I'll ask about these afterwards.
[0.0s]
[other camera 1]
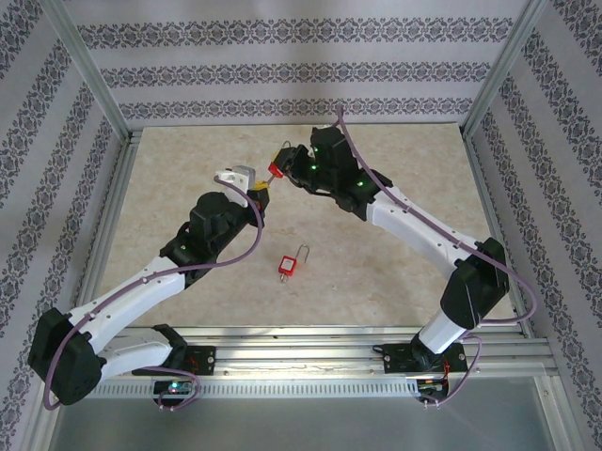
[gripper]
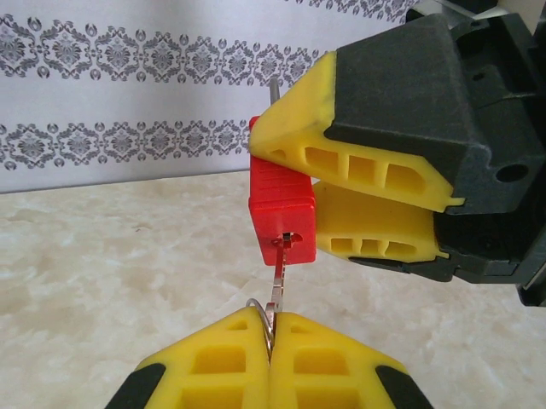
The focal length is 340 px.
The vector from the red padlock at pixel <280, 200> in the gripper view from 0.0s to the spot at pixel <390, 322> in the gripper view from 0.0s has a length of 0.41 meters.
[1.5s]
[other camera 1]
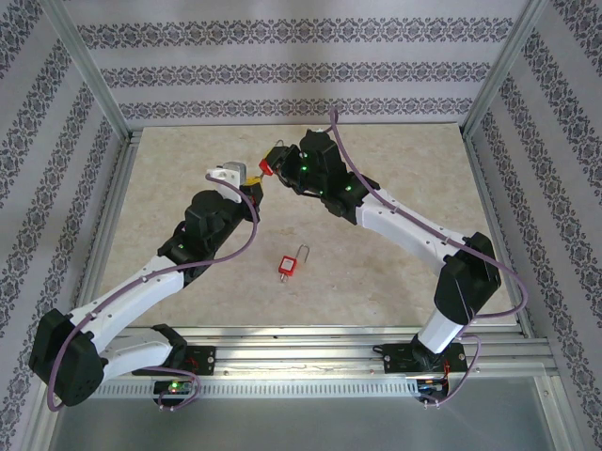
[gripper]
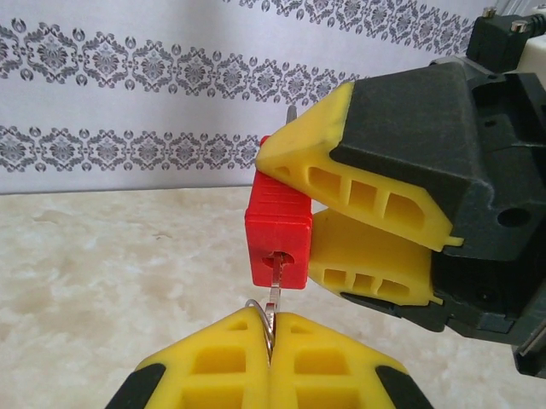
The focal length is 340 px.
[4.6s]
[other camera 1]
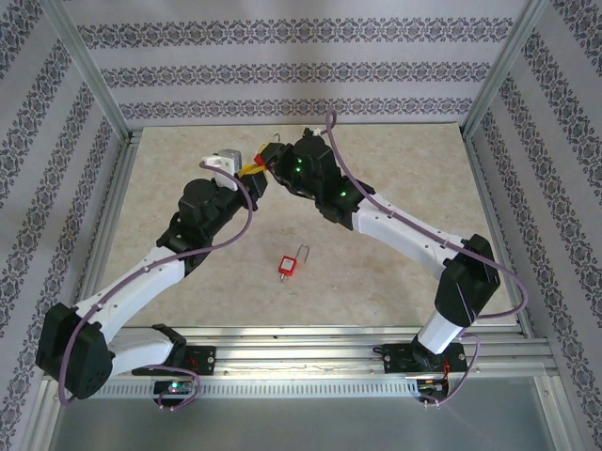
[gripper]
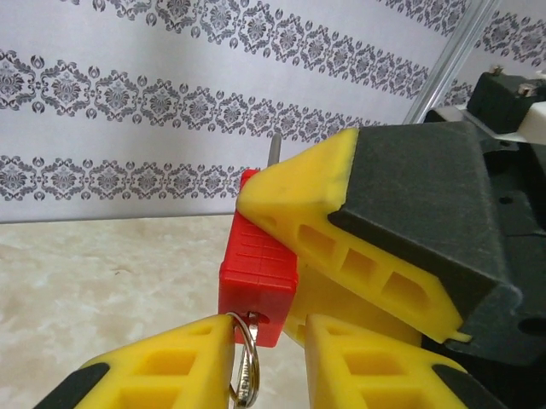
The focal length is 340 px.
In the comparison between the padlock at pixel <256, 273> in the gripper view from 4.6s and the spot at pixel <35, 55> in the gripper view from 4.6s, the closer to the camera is the padlock at pixel <256, 273> in the gripper view from 4.6s.
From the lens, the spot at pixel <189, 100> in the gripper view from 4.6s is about 0.51 meters away.
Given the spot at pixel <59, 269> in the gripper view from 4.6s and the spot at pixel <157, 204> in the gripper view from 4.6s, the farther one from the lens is the spot at pixel <157, 204> in the gripper view from 4.6s.
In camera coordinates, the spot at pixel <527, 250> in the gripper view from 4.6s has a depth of 0.07 meters.
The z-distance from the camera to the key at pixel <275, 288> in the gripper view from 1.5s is 0.10 meters.
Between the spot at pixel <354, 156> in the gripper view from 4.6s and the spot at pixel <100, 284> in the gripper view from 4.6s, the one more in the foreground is the spot at pixel <354, 156> in the gripper view from 4.6s.
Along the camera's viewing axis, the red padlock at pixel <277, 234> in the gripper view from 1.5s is 0.10 meters out.
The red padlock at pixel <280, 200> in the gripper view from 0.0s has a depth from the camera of 0.10 meters.
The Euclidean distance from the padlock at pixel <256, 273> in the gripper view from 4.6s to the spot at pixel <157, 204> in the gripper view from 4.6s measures 0.54 meters.
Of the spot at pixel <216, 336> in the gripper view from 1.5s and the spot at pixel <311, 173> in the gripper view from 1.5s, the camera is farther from the spot at pixel <311, 173> in the gripper view from 1.5s.
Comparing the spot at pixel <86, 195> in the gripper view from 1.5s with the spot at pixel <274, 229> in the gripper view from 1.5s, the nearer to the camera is the spot at pixel <274, 229> in the gripper view from 1.5s.
